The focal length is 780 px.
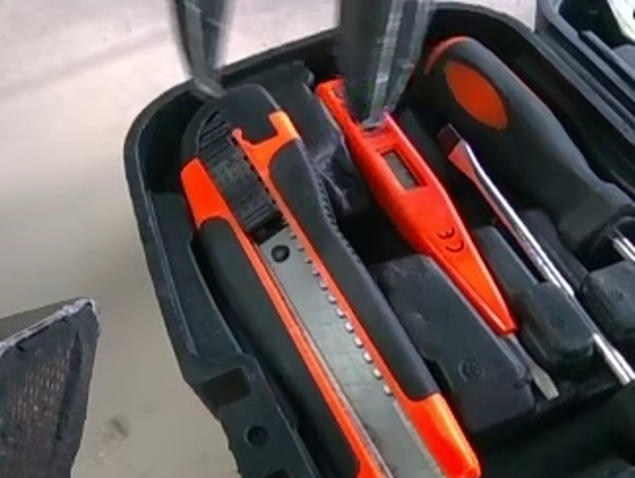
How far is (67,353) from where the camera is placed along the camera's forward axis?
3.61 inches

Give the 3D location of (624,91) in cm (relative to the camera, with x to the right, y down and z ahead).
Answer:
(9.2, -4.5, 23.3)

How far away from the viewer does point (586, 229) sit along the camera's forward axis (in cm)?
21.2

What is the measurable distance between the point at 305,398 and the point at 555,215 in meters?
0.089

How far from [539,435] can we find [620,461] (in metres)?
0.020

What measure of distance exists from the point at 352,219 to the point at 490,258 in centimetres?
4.2

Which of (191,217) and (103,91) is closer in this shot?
(191,217)

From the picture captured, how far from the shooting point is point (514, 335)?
19.9 cm

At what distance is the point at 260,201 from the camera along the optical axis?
21.3cm

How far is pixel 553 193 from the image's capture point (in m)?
0.219

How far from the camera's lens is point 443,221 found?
218 millimetres

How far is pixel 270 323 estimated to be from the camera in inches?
7.69

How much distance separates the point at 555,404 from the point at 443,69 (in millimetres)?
113

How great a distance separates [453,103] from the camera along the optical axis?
0.801 ft

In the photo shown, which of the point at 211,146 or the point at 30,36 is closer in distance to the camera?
the point at 211,146

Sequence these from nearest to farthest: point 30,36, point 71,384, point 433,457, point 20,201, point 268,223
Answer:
1. point 71,384
2. point 433,457
3. point 268,223
4. point 20,201
5. point 30,36

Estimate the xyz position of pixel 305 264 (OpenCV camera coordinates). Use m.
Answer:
(-0.003, 0.007, 0.203)

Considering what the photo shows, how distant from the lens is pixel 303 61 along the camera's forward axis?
0.833 ft

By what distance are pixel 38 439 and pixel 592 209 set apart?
17.0cm

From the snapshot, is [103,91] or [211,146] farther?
[103,91]

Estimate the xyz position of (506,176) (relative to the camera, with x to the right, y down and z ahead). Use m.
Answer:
(0.056, -0.019, 0.231)

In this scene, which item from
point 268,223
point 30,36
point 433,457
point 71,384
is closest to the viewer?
point 71,384
